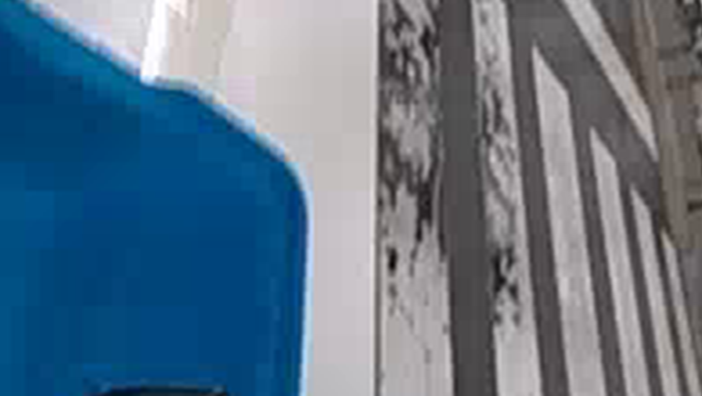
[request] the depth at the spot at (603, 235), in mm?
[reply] 3959 mm.
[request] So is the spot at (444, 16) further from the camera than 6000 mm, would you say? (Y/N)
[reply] N.
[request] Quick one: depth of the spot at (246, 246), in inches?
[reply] 12.8 in.
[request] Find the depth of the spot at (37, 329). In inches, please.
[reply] 12.4 in.
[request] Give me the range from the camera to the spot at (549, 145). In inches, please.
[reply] 138.3 in.
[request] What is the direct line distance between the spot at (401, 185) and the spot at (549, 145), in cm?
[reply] 151.5 cm.
